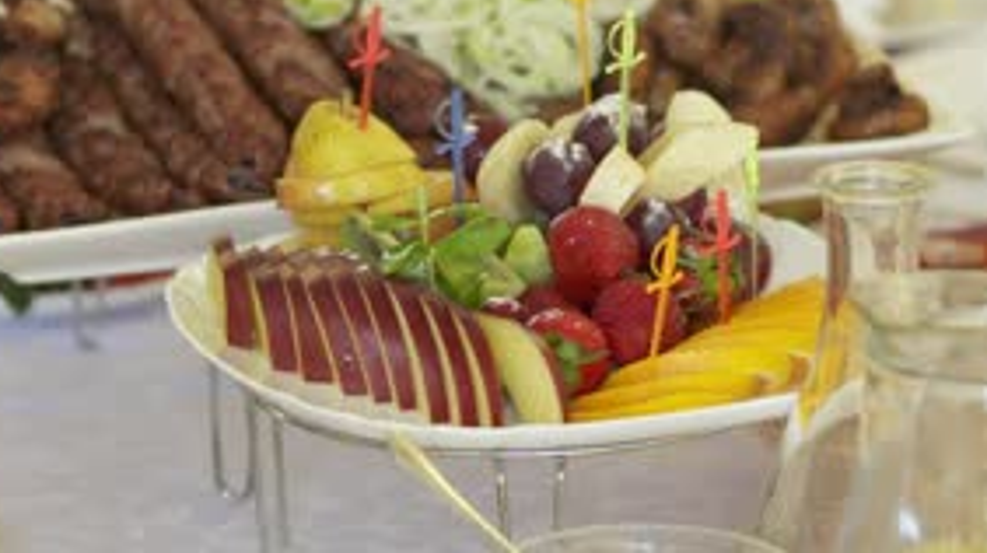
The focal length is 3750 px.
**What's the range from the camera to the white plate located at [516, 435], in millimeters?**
It's roughly 1393mm from the lens.

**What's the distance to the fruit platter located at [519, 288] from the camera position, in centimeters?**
Roughly 146.3cm.

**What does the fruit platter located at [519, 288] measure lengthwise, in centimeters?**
close to 25.3cm

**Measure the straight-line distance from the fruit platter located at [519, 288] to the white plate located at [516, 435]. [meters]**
0.087m or so.

